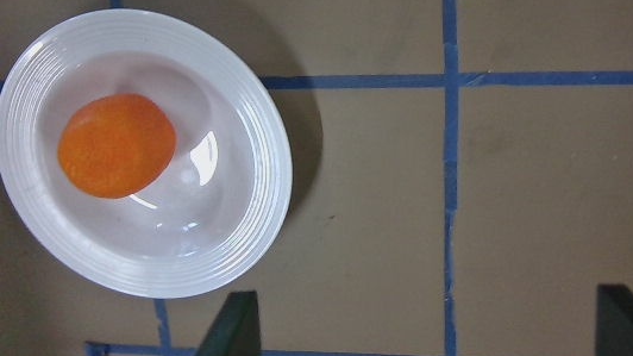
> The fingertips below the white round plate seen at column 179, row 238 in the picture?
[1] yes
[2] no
[1] yes
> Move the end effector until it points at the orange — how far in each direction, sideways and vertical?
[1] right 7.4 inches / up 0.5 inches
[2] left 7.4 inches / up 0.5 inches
[2] left 7.4 inches / up 0.5 inches
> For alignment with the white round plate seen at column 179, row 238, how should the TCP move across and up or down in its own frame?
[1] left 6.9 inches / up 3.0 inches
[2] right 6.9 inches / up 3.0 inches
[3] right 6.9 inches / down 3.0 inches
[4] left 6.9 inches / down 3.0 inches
[4] left 6.9 inches / down 3.0 inches
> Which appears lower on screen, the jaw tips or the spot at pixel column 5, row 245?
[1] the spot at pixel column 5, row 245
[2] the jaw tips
[2] the jaw tips
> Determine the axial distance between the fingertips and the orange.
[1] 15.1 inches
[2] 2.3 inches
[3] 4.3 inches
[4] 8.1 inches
[4] 8.1 inches
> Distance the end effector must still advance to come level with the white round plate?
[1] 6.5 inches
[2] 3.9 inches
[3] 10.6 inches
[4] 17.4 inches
[3] 10.6 inches
